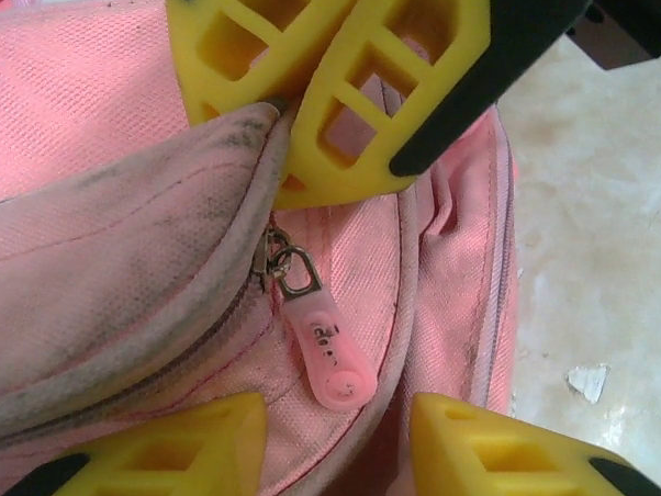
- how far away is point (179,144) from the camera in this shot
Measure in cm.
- about 8.0 cm
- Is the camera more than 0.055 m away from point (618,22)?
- yes
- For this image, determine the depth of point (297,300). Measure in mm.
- about 97 mm
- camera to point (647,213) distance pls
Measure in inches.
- about 7.8 in
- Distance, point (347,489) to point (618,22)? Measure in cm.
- about 12.7 cm
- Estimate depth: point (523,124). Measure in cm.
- about 23.2 cm
